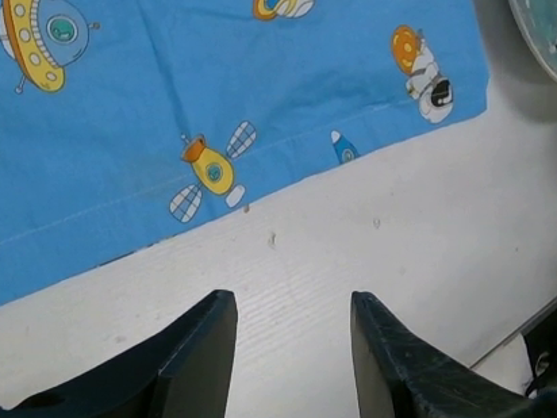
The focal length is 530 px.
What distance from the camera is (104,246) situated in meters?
0.284

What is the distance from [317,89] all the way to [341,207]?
0.081m

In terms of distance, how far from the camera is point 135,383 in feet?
0.268

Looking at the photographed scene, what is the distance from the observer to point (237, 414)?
12.96 inches

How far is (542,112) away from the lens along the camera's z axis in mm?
497

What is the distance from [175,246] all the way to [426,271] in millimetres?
212

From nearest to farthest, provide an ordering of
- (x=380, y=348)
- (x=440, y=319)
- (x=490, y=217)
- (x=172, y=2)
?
(x=380, y=348)
(x=172, y=2)
(x=440, y=319)
(x=490, y=217)

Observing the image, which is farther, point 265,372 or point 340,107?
point 340,107

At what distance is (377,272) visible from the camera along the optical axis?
38.9 cm

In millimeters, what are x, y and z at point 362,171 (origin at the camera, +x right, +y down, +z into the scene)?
(61, -27, 379)

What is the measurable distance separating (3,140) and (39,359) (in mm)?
109

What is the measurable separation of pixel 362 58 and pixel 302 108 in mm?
63

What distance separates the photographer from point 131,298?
0.962ft

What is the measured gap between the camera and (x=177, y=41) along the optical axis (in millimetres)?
301

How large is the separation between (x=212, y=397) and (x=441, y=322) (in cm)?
35.2

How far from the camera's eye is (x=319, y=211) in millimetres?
359

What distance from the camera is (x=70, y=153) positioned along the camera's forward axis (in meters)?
0.274

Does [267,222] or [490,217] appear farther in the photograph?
[490,217]

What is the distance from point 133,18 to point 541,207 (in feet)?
1.337

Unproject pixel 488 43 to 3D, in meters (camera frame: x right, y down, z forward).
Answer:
(0.180, -0.141, 0.450)

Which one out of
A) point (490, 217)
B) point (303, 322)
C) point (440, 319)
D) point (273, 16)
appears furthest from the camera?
point (490, 217)

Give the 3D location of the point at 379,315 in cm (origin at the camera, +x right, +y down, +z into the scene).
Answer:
(2.2, 2.4, 11.6)

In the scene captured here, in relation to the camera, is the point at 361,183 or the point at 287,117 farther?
the point at 361,183
